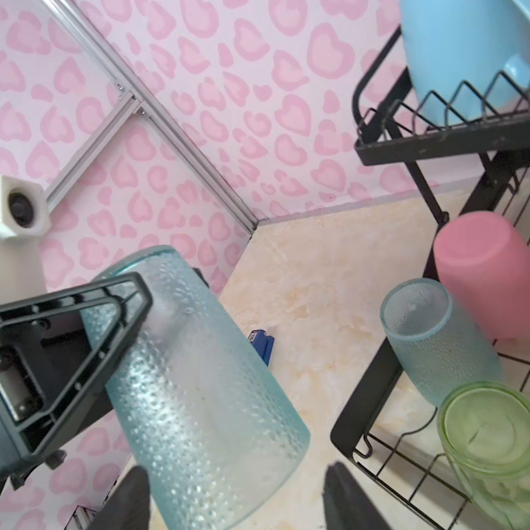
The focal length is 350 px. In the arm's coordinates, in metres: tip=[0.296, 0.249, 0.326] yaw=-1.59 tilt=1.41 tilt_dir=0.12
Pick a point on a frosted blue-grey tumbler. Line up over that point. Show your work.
Frosted blue-grey tumbler: at (200, 395)
Spot straight below the gripper: below the picture
Gap right in the picture ≈ -0.026 m
Gap up in the picture ≈ 0.046 m
Picture right, in the arm's axes = (cos(yaw), sin(yaw)) = (cos(-1.59), sin(-1.59)) = (-0.019, -1.000)
Picture up, in the arm's axes = (-sin(yaw), cos(yaw)) = (1.000, -0.019)
Move = gap right · picture right + gap up · picture up = -0.026 · (-0.019, -1.000) + 0.046 · (1.000, -0.019) = (0.046, 0.025) m
Goal = tip + move = (0.296, 0.249) + (0.046, 0.025) = (0.342, 0.274) m
Distance to move = √(0.046² + 0.025²) = 0.052 m
Lined up before the move (within 0.02 m)? 0.052 ≥ 0.02, so no
